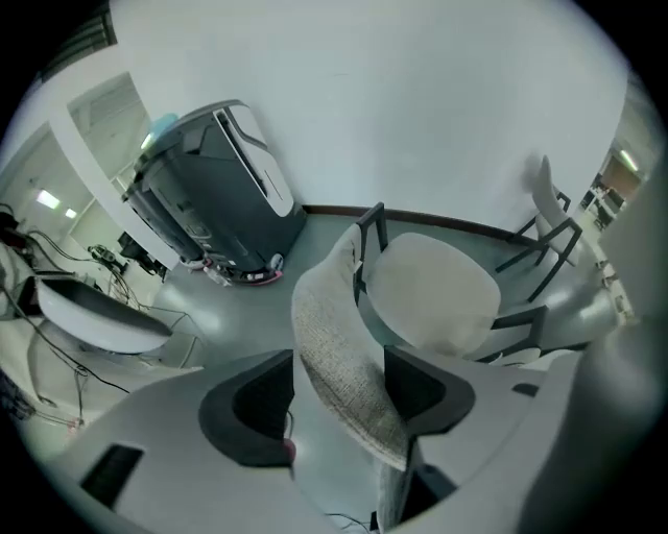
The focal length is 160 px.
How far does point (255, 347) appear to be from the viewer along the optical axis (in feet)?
2.613

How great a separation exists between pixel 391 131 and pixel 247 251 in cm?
105.8

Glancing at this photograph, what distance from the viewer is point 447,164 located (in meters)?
0.727

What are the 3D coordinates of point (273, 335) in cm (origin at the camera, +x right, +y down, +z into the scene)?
(-35.1, 37.9, 82.5)

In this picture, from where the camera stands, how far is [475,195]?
2.643 feet

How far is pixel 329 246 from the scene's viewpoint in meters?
1.111

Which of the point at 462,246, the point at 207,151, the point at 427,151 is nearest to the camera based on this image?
the point at 207,151

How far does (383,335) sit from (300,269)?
0.656m

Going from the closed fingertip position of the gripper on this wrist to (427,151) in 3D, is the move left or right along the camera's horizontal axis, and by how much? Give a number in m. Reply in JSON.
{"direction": "right", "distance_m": 0.524}

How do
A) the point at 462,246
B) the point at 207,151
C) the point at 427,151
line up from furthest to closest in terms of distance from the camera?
the point at 462,246, the point at 427,151, the point at 207,151

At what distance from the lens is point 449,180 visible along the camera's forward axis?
2.642ft

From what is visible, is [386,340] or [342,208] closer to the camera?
[386,340]

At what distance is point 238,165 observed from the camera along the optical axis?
2.104 ft

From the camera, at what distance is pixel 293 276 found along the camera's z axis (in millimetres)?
1015

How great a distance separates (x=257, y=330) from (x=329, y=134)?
125.9cm

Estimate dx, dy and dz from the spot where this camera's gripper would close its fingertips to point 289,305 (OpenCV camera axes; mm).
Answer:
(-284, 164, 801)

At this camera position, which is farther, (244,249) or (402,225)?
(402,225)

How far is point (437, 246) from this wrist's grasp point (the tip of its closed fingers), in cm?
52.5

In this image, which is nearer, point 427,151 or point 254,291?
point 427,151

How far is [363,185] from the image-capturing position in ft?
3.366

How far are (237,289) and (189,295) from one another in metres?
0.588

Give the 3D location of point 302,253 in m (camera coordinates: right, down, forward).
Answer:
(-0.240, -0.108, 1.112)

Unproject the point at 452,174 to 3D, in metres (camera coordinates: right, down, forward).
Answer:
(0.732, -0.593, 0.766)

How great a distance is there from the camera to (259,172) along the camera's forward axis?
75.6 centimetres

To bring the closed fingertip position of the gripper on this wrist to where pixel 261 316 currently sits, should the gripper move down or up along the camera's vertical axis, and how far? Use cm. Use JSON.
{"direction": "down", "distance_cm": 24.1}

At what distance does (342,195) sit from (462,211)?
2.997 ft

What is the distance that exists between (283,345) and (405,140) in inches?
52.75
